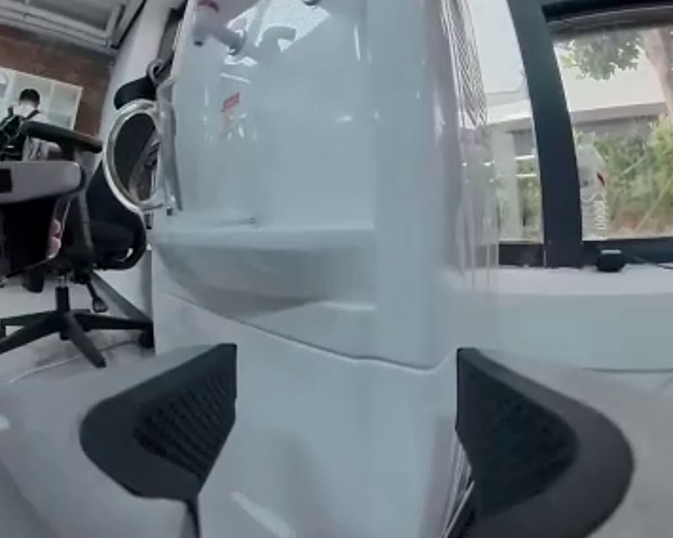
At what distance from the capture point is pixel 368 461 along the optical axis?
0.133 metres

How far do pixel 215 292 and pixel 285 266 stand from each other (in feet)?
0.251

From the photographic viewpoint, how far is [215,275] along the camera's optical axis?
0.174m

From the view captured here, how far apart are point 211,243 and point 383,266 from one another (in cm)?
10.0

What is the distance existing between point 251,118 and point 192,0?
221 mm

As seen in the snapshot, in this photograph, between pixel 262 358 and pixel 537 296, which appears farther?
pixel 537 296

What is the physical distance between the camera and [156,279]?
27.2 cm

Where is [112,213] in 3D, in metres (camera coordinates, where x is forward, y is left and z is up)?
(0.768, 0.707, 0.147)

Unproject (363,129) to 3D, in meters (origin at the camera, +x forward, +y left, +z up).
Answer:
(0.135, -0.014, 0.071)

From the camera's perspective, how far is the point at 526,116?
51.2 centimetres

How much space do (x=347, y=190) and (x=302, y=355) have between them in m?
0.089

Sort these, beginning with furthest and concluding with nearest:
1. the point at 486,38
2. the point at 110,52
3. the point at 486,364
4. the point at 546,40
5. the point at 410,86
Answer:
the point at 110,52 → the point at 486,38 → the point at 546,40 → the point at 410,86 → the point at 486,364

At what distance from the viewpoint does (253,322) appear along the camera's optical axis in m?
0.170

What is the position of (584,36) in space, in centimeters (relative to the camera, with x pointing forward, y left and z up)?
(39.4, -58.7, 50.8)

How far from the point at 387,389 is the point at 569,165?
1.965ft

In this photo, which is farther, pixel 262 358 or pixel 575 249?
pixel 575 249

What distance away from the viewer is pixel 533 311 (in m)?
0.314

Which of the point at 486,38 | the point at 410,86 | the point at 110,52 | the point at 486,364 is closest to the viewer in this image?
the point at 486,364

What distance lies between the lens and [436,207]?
0.112 meters

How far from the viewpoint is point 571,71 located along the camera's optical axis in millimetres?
430

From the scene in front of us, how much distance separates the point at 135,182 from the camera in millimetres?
824

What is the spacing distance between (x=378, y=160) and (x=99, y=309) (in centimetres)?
104.2

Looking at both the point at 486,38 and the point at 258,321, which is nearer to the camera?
the point at 258,321
